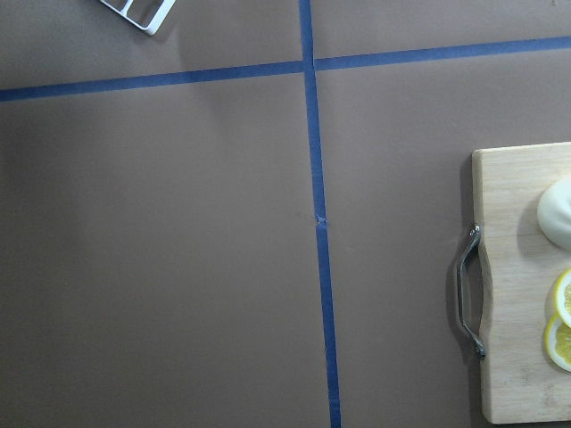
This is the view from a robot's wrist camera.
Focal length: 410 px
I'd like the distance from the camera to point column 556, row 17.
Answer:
Roughly 13.4 inches.
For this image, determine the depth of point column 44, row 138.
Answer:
Roughly 14.4 inches.
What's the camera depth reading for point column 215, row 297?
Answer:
Roughly 14.6 inches.
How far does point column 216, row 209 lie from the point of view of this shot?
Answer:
Roughly 14.4 inches.
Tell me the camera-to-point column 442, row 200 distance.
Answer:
Roughly 14.0 inches.
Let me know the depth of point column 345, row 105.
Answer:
Roughly 13.9 inches.
